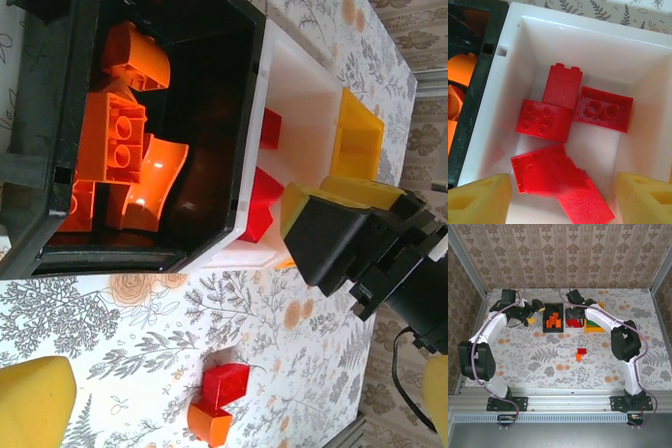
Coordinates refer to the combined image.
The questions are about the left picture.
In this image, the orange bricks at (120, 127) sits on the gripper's left.
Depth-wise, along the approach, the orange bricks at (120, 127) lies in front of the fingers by 15.3 cm.
